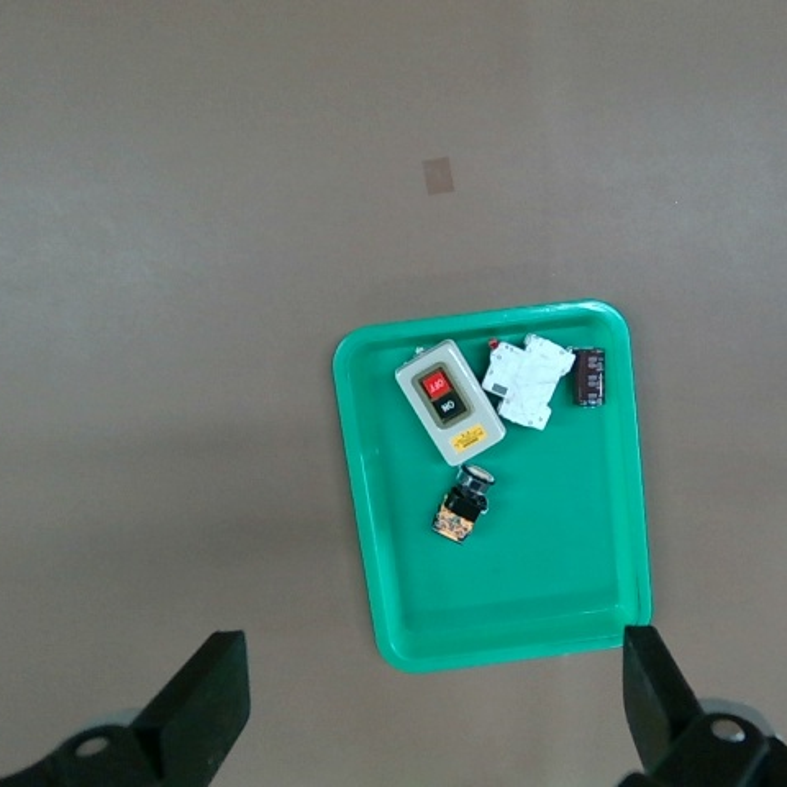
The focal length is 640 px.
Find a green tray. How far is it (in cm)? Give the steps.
Location: (548, 577)
Edges: (476, 314), (519, 657)
Span in the image = √((519 - 476)² + (657 - 314)²) = 346 px
True span ≈ 32.7 cm
Depth = focal length · true span / span in the image = 640 · 32.7 / 346 = 60.5 cm
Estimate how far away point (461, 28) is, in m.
0.545
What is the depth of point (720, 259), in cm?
58.2
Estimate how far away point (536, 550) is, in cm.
61.8
